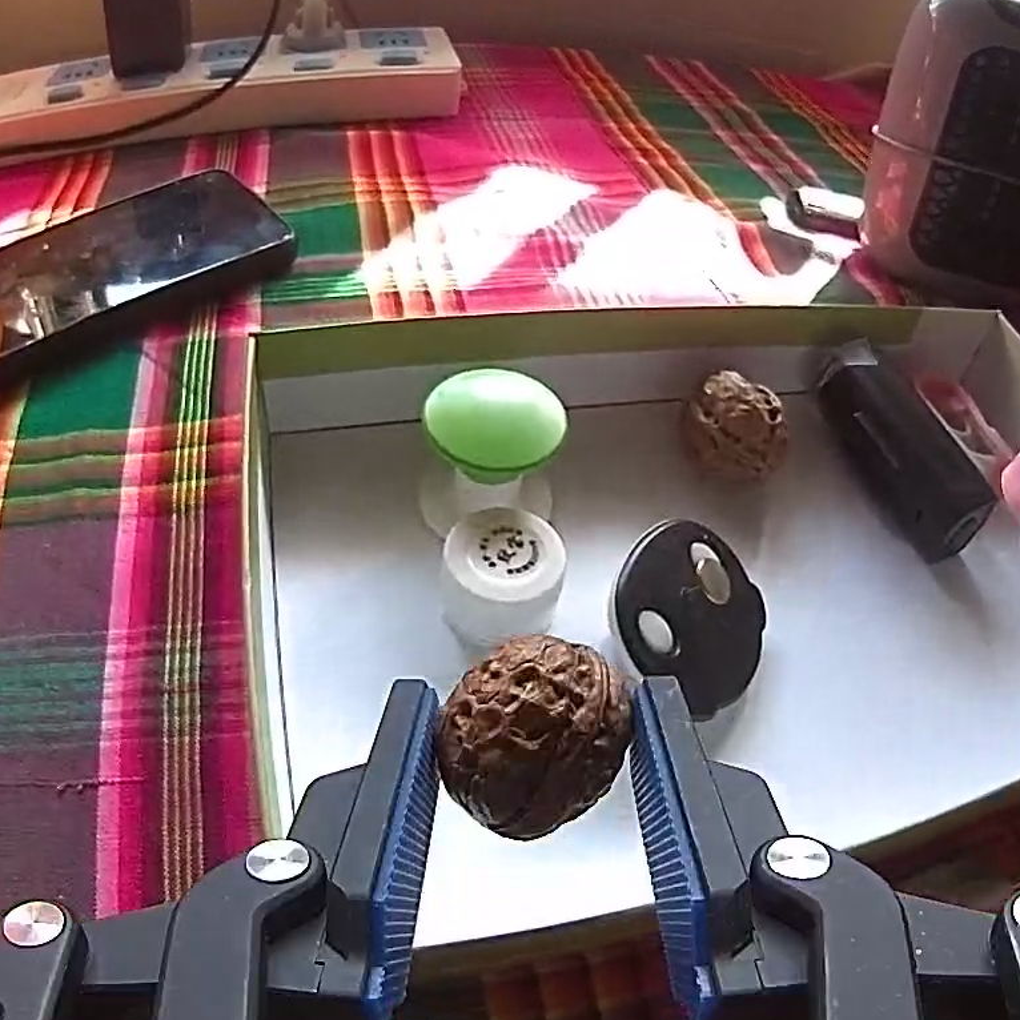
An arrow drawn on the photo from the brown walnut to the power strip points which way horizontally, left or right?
Left.
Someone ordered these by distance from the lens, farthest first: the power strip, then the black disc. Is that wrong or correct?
Correct.
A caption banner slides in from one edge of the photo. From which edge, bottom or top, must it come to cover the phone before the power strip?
Bottom.
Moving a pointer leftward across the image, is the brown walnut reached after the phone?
No.
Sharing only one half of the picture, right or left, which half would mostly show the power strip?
Left.
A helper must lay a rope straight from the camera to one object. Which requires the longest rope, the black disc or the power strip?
The power strip.
